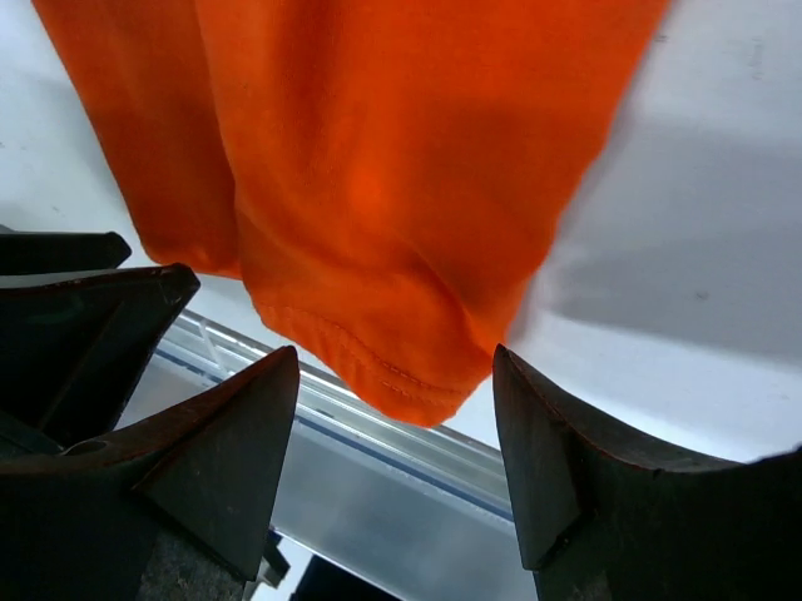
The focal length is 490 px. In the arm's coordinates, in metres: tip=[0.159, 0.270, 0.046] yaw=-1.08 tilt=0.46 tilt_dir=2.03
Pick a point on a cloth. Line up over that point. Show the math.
Cloth: at (371, 159)
Going straight down, the gripper lands at: (418, 318)
Gap right in the image ≈ -0.018 m
Gap up in the image ≈ 0.049 m
Image right, in the arm's axes = (cos(yaw), sin(yaw)) = (cos(-1.08), sin(-1.08)) = (0.471, -0.882)
Image up, in the arm's axes = (-sin(yaw), cos(yaw)) = (0.882, 0.471)
Move = gap right × image right + gap up × image up = -0.018 × (0.471, -0.882) + 0.049 × (0.882, 0.471) = (0.035, 0.039) m
Target = tip + move = (0.159, 0.270) + (0.035, 0.039) = (0.194, 0.309) m
Distance to move = √(0.035² + 0.039²) = 0.052 m
Already lined up (within 0.02 m)? 0.052 ≥ 0.02, so no
